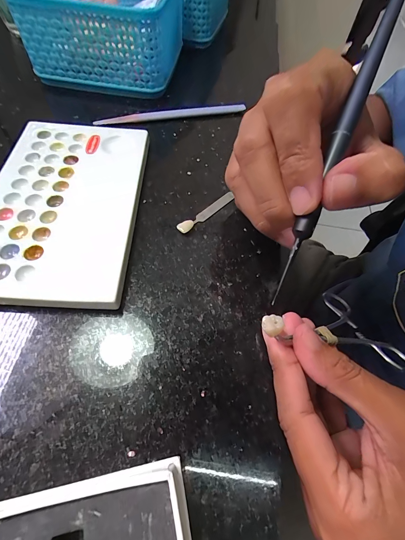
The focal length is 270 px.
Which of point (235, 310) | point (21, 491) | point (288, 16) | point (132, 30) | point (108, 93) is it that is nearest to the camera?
point (21, 491)

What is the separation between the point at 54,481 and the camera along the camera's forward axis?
0.351ft

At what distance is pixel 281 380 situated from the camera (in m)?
0.124

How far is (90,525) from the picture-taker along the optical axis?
85 millimetres

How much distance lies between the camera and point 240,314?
15.3 cm

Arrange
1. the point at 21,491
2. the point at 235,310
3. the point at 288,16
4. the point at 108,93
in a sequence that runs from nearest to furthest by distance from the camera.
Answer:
the point at 21,491 → the point at 235,310 → the point at 108,93 → the point at 288,16

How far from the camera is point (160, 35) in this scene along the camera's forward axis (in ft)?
0.761

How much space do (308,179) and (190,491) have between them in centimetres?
13.7

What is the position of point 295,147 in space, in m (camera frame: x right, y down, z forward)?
(0.036, -0.047, 0.104)

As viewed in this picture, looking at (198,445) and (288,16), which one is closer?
(198,445)

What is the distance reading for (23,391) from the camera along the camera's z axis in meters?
0.124

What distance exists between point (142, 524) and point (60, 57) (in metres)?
0.337

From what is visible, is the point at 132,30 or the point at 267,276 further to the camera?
the point at 132,30

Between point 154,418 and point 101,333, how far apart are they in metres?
0.051

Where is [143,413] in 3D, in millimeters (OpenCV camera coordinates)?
(-28, 68, 123)

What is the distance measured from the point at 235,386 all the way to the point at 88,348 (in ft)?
0.257

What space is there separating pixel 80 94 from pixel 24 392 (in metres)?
0.275

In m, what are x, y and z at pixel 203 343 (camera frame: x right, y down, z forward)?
(0.001, 0.040, 0.143)

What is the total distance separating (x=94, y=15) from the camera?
216 millimetres

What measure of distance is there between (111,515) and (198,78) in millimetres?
441

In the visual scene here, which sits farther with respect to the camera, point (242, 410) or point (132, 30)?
point (132, 30)

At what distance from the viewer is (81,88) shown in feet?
0.870

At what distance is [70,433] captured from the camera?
0.383ft
